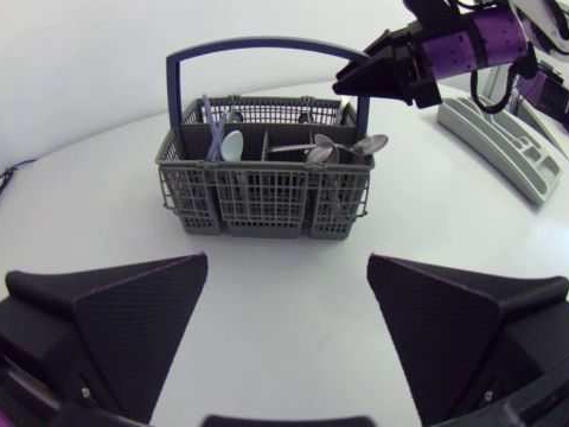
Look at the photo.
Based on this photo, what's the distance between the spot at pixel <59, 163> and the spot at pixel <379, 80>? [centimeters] 62.5 cm
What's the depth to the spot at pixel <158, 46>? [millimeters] 448 mm
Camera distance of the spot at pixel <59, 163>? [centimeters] 43.3 cm
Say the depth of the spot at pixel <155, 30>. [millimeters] 419 mm
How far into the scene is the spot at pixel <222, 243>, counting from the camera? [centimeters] 32.7 cm
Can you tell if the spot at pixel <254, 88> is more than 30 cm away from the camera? yes
